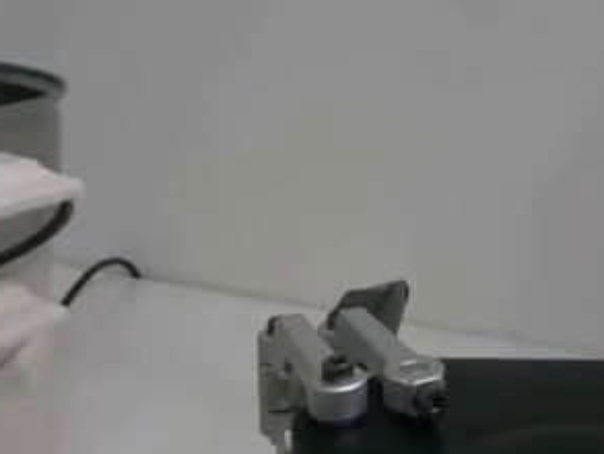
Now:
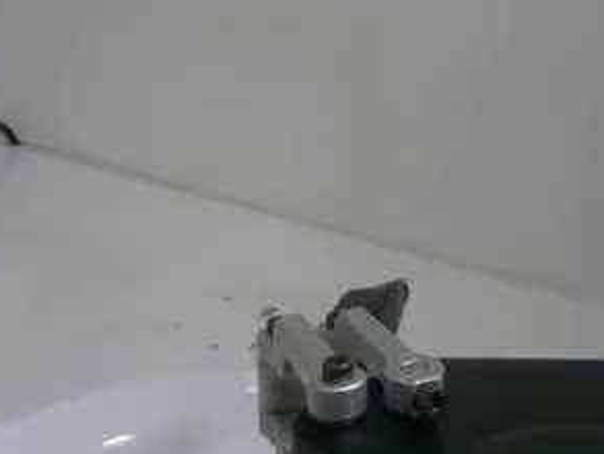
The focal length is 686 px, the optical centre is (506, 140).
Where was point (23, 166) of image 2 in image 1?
[144, 298]
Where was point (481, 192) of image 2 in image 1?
[577, 276]
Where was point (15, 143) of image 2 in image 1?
[137, 277]
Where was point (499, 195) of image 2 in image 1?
[595, 276]
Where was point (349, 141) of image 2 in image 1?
[444, 240]
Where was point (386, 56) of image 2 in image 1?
[471, 157]
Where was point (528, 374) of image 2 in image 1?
on the gripper
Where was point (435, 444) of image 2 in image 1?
on the gripper
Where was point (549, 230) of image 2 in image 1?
out of view
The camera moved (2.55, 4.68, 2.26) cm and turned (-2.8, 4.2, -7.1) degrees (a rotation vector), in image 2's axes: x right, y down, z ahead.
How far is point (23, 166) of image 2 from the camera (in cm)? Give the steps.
In image 1: (144, 298)
Lens distortion: small
With the camera's turn undone = (144, 298) rotated by (2.8, -4.2, 7.1) degrees = (65, 219)
Shift in y = 219 − 166 = 53 px
Pixels from centre = 219 − 140 = 79 px
Depth = (focal length × move down − pixels from centre × move ahead) ÷ shift = (686 × 4.68 − 79 × 2.26) ÷ 53 = (3210.48 − 178.54) ÷ 53 = 3031.94 ÷ 53 = 57.2 cm
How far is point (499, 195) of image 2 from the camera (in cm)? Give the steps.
In image 1: (595, 276)
Lens distortion: small
With the camera's turn undone = (595, 276) rotated by (2.8, -4.2, 7.1) degrees = (529, 248)
Shift in y = 248 − 195 = 53 px
Pixels from centre = 248 − 140 = 108 px
Depth = (focal length × move down − pixels from centre × move ahead) ÷ shift = (686 × 4.68 − 108 × 2.26) ÷ 53 = (3210.48 − 244.08) ÷ 53 = 2966.4 ÷ 53 = 56.0 cm
